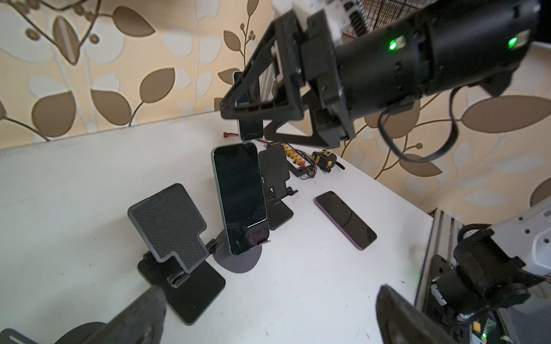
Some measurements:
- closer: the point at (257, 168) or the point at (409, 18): The point at (409, 18)
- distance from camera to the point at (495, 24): 123 millimeters
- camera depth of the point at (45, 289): 254 millimeters
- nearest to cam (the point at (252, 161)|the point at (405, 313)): The point at (405, 313)
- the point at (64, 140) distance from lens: 443 millimeters
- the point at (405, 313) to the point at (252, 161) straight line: 259 millimeters
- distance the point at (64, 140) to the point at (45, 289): 319 millimeters
